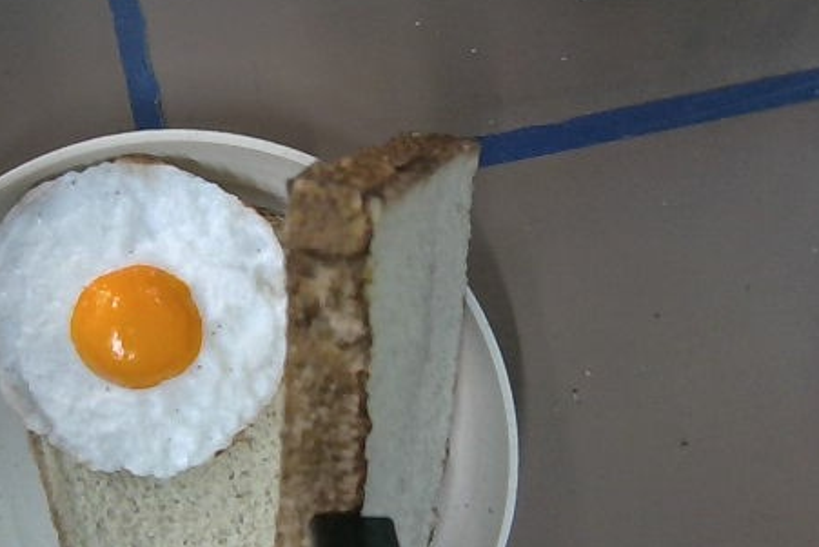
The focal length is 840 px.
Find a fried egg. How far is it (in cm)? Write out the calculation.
Pixel: (133, 280)
Edges: (131, 162), (131, 471)
Span in pixels = 471 - 162 = 309 px
Real span ≈ 8.9 cm
Depth = focal length × real span / span in pixels = 840 × 8.9 / 309 = 24.2 cm
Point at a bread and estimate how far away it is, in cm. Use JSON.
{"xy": [380, 217], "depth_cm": 14.6}
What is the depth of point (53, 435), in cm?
24.5
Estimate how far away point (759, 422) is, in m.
0.28
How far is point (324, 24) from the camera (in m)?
0.26
